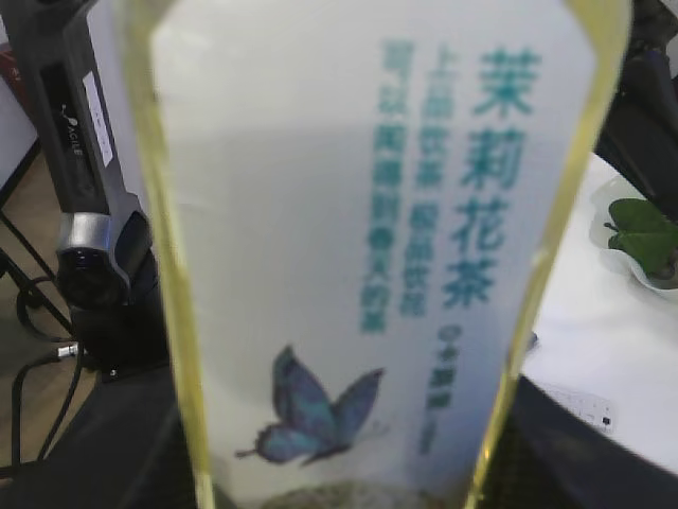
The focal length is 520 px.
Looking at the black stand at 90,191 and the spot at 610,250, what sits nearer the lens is the black stand at 90,191.
